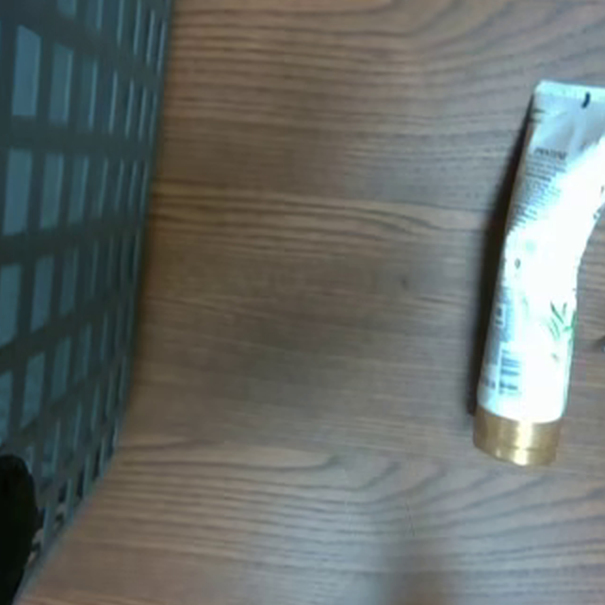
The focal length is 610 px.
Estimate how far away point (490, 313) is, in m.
0.373
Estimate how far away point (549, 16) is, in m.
0.347
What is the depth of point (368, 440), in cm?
38.8
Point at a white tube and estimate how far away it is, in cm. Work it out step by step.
Pixel: (590, 121)
Opposite edges: (492, 454), (599, 89)
Span in the image = √((599 - 492)² + (454 - 89)²) = 380 px
True span ≈ 20.4 cm
Distance = focal length · true span / span in the image = 610 · 20.4 / 380 = 32.7 cm
